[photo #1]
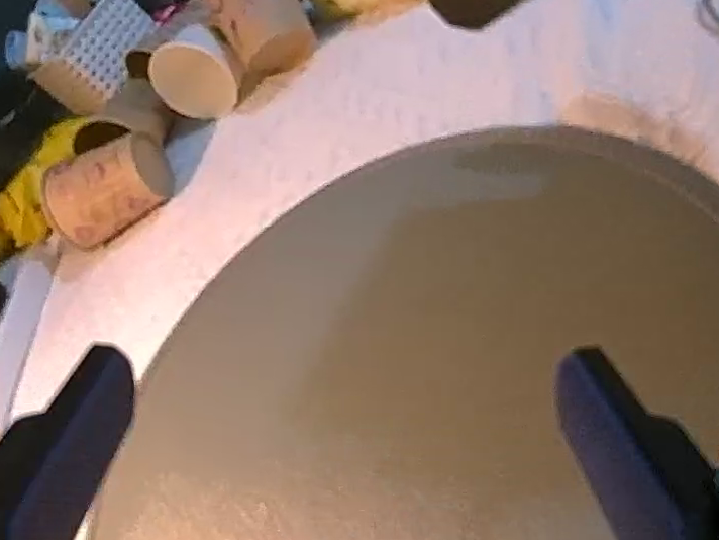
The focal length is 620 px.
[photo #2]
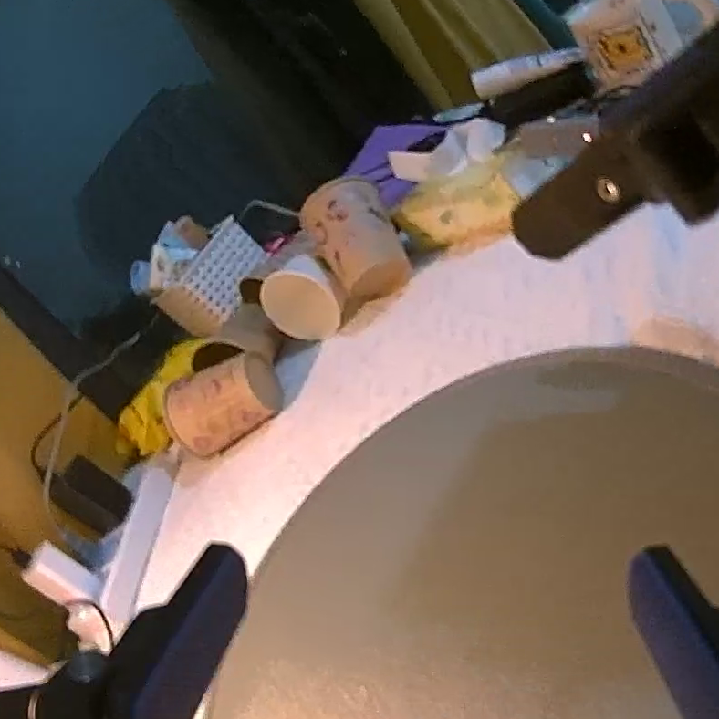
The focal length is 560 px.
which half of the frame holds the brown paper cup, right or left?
Left.
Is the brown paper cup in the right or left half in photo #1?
Left.
